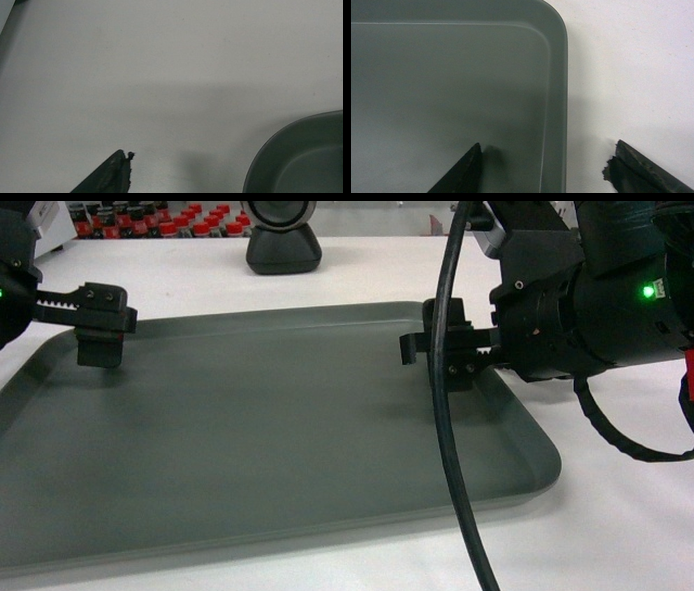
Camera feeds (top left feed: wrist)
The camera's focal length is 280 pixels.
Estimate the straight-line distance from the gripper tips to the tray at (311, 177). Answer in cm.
3.1 cm

